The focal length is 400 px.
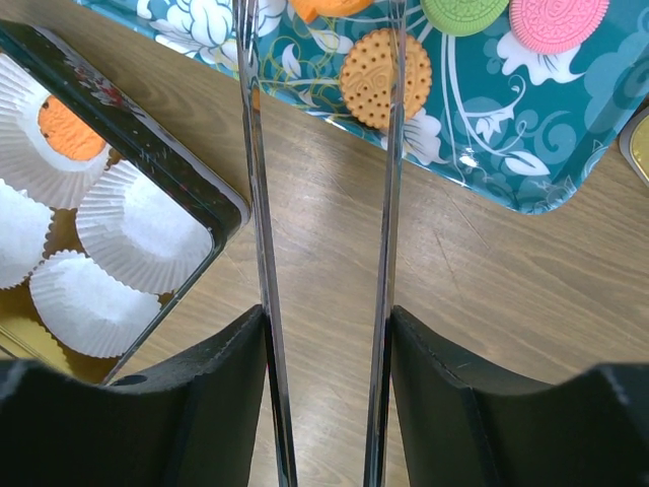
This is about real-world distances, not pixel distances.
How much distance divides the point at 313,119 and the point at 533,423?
0.209m

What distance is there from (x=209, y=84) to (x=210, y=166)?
48 mm

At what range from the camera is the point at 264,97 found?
229mm

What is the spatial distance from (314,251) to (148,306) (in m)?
0.121

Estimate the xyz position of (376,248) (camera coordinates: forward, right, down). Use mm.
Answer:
(255, 30, 1)

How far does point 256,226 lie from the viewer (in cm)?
25.7

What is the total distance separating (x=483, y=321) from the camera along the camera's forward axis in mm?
265

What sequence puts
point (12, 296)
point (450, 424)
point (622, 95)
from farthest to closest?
point (12, 296)
point (622, 95)
point (450, 424)

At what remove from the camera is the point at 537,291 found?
253 millimetres

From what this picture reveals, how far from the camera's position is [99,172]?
9.75 inches

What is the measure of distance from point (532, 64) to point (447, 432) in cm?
20.1

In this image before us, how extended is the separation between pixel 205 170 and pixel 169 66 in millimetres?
63

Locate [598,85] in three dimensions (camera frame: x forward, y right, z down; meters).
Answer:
(0.204, 0.140, -0.084)

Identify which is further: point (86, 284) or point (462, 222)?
point (86, 284)

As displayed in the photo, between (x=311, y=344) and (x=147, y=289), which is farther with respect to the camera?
(x=311, y=344)

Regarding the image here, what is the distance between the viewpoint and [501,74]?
207mm

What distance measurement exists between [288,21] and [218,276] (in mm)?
165

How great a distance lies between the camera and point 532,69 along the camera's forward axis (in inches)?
8.06

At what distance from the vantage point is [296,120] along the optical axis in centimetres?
23.1

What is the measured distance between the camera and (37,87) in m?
0.231

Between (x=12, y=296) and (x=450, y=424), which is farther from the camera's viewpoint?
(x=12, y=296)

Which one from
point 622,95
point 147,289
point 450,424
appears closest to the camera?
point 450,424

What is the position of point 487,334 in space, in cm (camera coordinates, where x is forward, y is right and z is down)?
(26.9, 10.8, 6.0)
